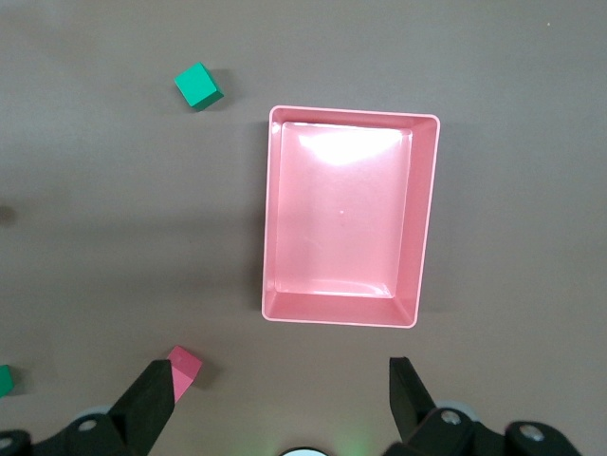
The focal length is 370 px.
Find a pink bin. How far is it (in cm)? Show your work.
Location: (341, 313)
Edges: (341, 324), (355, 111)
Apparent size = sqrt((355 - 341)**2 + (324 - 111)**2) = 213 px
Actual size ~ 32.6 cm
Depth = focal length * actual size / apparent size = 370 * 32.6 / 213 = 56.6 cm
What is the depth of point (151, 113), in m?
0.611
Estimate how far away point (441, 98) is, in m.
0.599
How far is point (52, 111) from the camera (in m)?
0.612
